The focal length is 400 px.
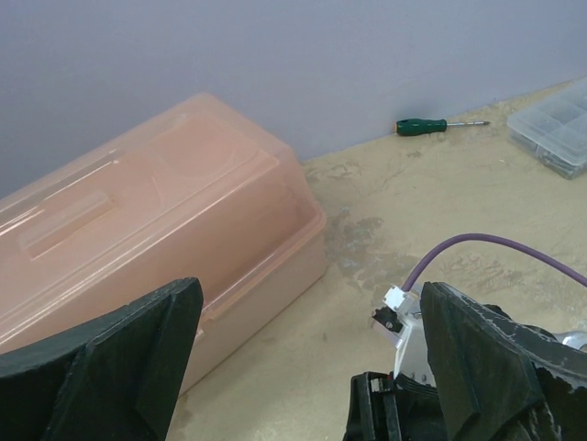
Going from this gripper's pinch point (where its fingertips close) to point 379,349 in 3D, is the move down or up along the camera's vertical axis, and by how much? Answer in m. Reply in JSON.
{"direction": "down", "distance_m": 0.121}

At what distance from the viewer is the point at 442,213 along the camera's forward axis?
54.6 cm

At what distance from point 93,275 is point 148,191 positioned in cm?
9.0

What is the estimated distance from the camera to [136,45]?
532 millimetres

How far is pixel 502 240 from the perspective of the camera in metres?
0.491

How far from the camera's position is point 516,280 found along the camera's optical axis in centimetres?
45.1

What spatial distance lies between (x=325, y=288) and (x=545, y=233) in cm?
29.7

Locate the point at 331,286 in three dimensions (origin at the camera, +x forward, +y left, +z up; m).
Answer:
(0.510, -0.050, -0.085)

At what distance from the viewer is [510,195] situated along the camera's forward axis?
53.9 centimetres

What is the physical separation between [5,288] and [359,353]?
336 mm

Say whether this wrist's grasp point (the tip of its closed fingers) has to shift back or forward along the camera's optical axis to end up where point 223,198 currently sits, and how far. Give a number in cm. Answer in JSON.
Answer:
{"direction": "forward", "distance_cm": 20.6}

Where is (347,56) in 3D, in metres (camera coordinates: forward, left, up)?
(0.587, -0.081, 0.246)

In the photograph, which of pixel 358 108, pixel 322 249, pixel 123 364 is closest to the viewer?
pixel 123 364

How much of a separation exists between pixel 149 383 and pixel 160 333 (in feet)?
0.044

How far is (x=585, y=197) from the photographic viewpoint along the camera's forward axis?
504 mm

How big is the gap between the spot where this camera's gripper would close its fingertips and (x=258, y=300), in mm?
297

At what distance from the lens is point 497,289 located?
1.474 feet

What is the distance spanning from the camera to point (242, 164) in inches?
14.52

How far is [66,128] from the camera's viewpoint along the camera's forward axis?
59.3cm

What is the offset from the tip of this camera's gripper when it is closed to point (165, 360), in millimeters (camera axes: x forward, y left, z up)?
(-29, 44, -16)

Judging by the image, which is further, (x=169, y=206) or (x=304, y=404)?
(x=304, y=404)

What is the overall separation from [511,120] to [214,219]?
495mm

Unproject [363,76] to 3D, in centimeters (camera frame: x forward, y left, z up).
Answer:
(61.3, -11.1, 22.6)

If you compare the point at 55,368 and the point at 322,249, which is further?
the point at 322,249

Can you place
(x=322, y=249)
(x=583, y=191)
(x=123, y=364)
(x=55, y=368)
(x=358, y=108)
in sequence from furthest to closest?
(x=358, y=108), (x=583, y=191), (x=322, y=249), (x=123, y=364), (x=55, y=368)

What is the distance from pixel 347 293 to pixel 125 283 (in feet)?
0.874

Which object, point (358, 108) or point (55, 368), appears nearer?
point (55, 368)
